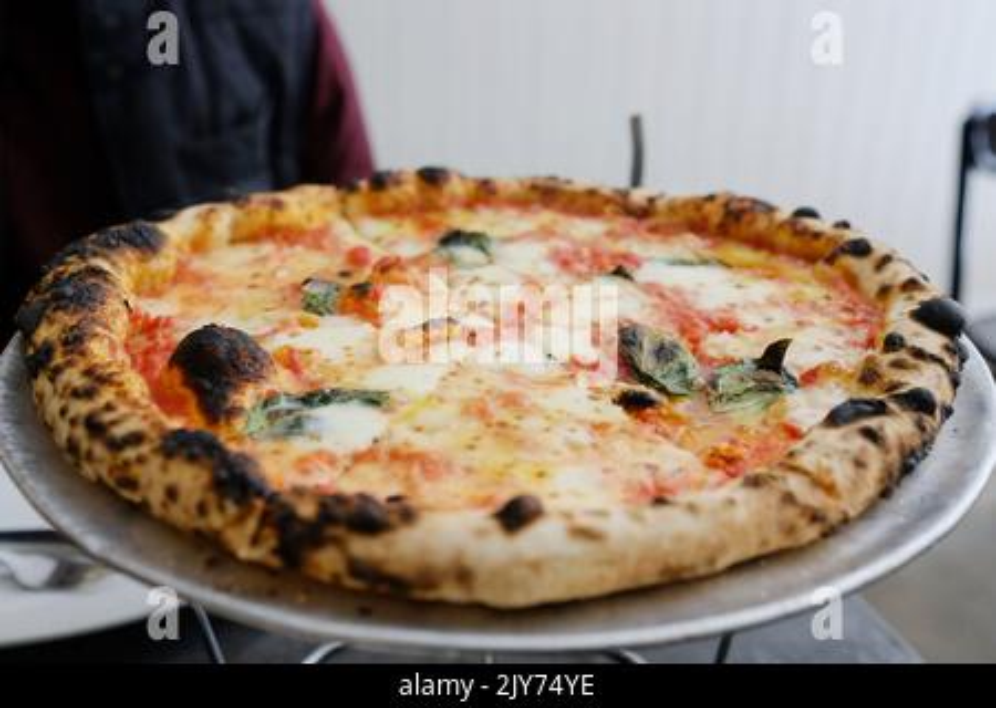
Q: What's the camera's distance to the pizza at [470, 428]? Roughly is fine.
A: It's roughly 22 in from the lens.
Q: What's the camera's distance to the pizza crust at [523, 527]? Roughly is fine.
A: It's roughly 20 in from the lens.
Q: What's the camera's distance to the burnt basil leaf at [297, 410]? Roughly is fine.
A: It's roughly 22 in from the lens.
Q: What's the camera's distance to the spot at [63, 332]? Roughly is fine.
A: It's roughly 23 in from the lens.
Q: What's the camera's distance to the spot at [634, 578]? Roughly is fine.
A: It's roughly 20 in from the lens.
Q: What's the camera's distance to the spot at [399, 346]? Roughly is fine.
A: It's roughly 24 in from the lens.
